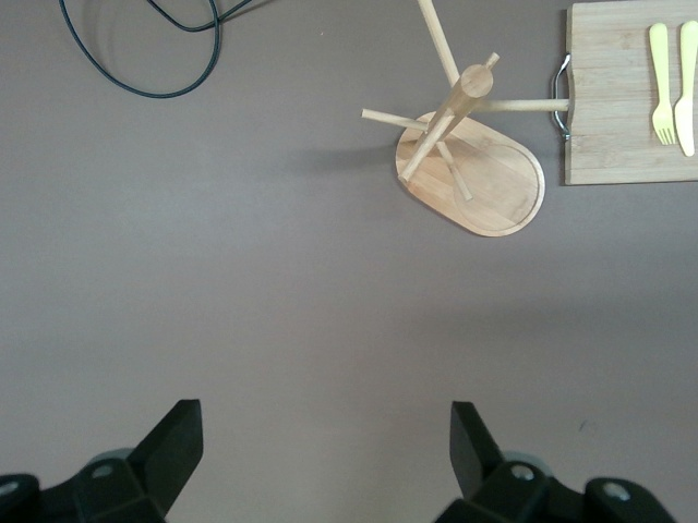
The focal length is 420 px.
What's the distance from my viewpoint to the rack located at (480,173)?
0.592 metres.

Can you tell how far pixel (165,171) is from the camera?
0.610 metres.

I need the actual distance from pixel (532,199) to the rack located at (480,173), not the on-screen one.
0.083 metres.

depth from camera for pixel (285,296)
0.623 metres.

